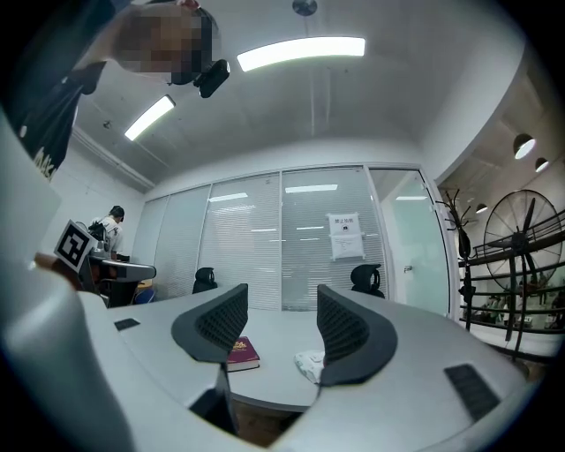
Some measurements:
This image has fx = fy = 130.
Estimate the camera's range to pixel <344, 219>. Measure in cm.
131.9
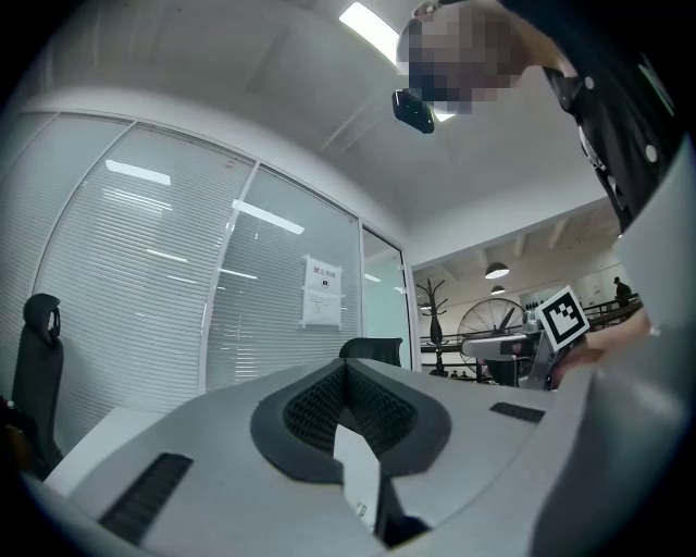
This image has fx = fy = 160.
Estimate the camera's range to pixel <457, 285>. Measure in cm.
457.7
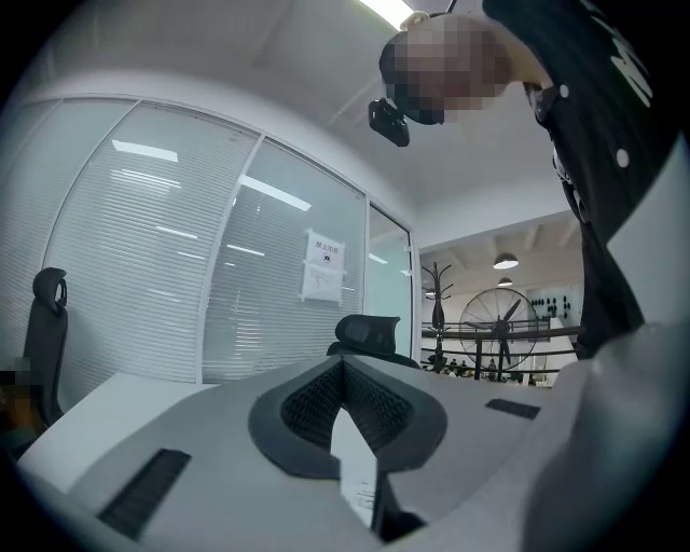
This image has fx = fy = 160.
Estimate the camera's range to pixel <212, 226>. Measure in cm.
70.2
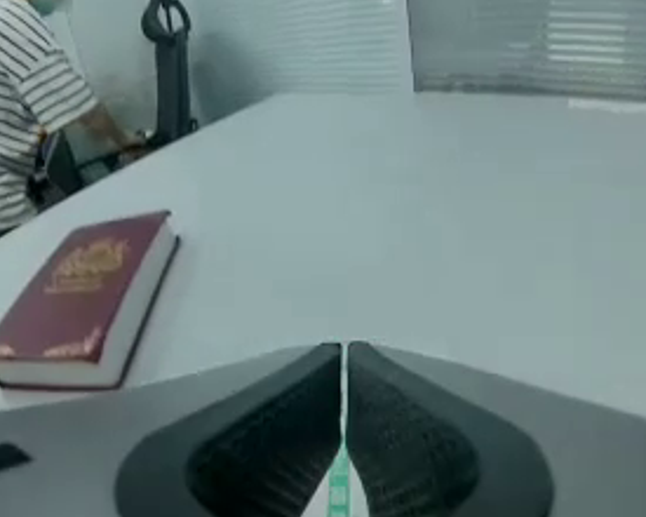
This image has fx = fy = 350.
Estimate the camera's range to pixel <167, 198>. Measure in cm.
54.0
